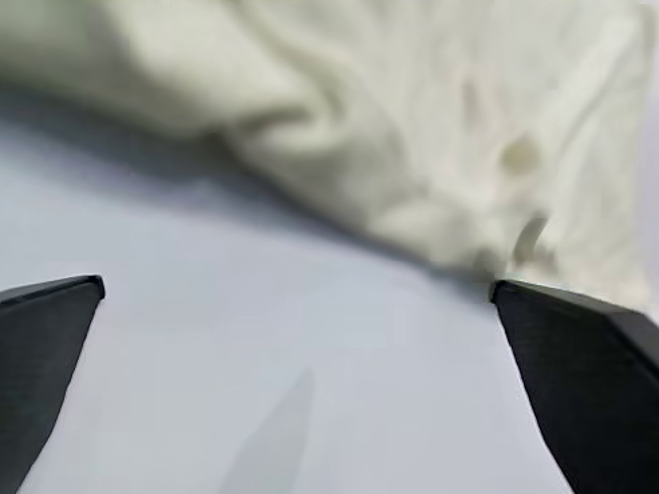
**Question:** Depth order question: does pixel [363, 288] come after the rumpled hem at pixel [343, 94] going away from the camera?
**Answer:** yes

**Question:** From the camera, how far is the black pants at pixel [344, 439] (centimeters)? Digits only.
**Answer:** not found

